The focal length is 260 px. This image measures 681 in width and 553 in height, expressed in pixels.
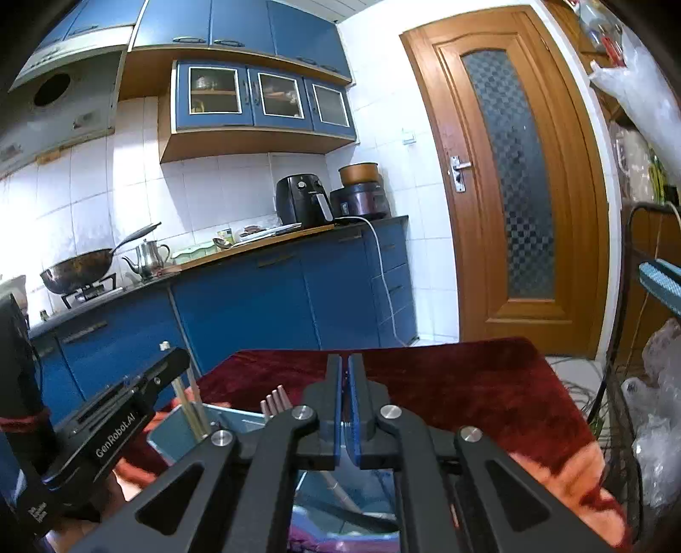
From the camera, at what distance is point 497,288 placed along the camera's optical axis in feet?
3.708

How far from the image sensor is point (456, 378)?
0.306 meters

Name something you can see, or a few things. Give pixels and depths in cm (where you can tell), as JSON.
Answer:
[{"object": "rice cooker", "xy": [362, 200], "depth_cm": 130.2}, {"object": "wok", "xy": [79, 272]}]

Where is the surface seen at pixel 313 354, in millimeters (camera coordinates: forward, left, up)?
(453, 48, -105)

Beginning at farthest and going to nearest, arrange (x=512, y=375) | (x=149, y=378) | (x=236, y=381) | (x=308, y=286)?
(x=308, y=286), (x=236, y=381), (x=512, y=375), (x=149, y=378)

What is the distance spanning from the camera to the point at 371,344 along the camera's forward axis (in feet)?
4.149

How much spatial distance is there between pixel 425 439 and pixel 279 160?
62.98 inches

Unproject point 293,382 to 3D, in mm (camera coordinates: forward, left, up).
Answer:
(377, 72, -131)

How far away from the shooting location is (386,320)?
4.406 feet

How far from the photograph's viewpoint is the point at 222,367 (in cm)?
44.9

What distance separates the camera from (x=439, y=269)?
54.79 inches

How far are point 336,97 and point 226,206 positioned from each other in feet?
3.082

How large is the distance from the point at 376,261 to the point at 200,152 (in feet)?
3.366

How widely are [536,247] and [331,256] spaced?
95.1cm

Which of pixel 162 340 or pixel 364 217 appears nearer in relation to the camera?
pixel 162 340

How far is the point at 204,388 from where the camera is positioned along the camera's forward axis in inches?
15.05

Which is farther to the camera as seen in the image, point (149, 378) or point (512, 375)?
point (512, 375)

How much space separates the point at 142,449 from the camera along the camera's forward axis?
0.768 ft
